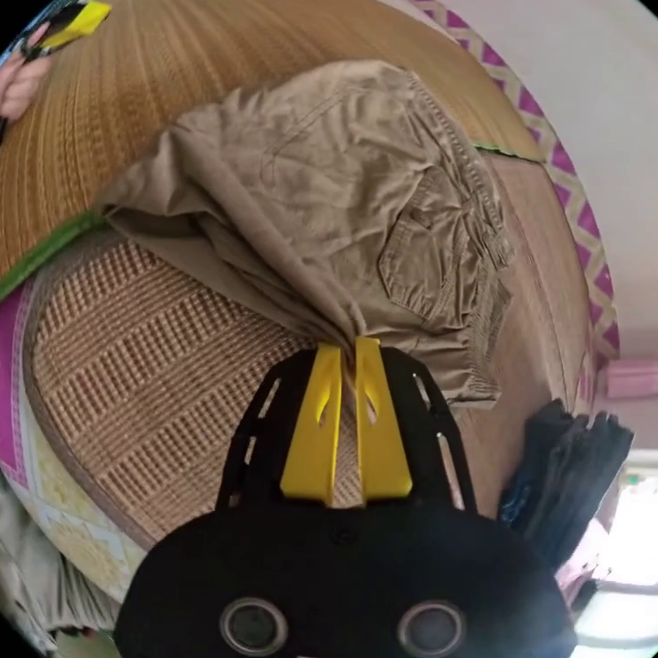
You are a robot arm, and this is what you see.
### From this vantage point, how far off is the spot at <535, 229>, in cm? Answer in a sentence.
In this image, the depth of the spot at <535, 229> is roughly 81.6 cm.

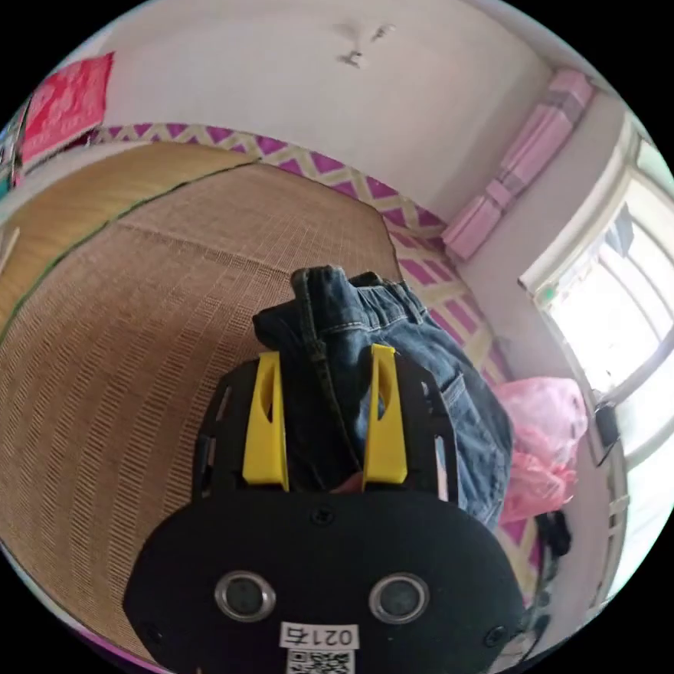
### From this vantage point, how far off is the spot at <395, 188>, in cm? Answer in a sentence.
In this image, the depth of the spot at <395, 188> is roughly 166.2 cm.

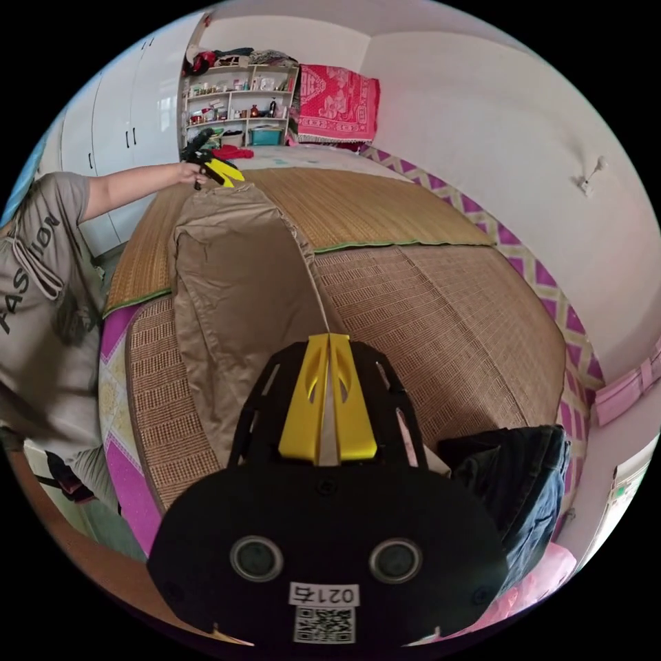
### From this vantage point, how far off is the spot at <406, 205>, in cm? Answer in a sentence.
In this image, the depth of the spot at <406, 205> is roughly 115.9 cm.

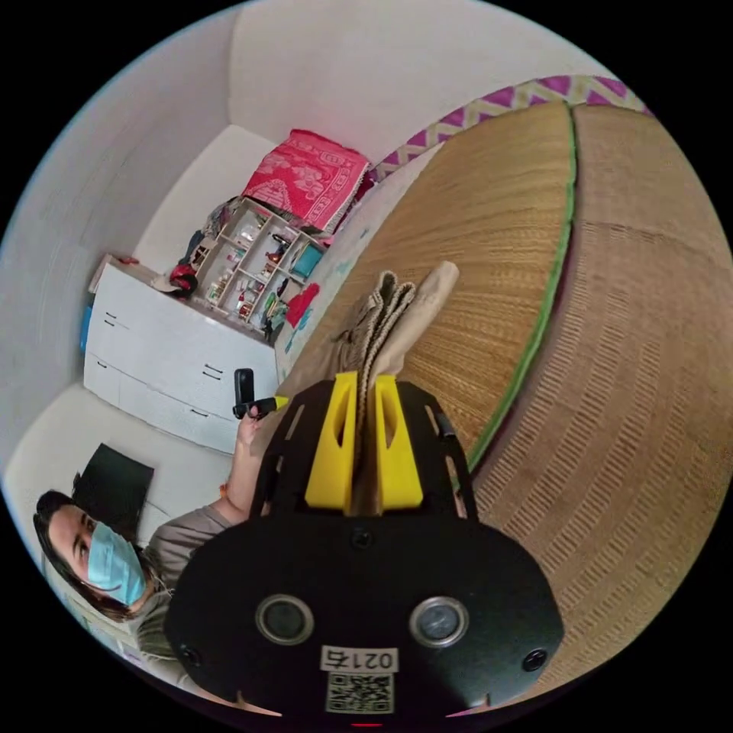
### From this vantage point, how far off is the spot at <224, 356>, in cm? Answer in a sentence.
In this image, the depth of the spot at <224, 356> is roughly 235.7 cm.

